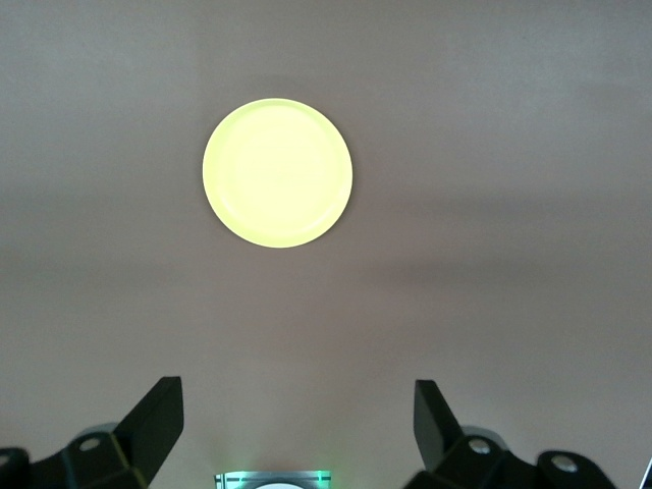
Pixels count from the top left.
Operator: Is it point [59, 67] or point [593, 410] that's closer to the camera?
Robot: point [59, 67]
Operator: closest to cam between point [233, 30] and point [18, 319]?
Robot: point [233, 30]
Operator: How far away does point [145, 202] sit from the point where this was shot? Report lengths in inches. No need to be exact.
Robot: 20
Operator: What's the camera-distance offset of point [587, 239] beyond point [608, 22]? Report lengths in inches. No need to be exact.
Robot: 3
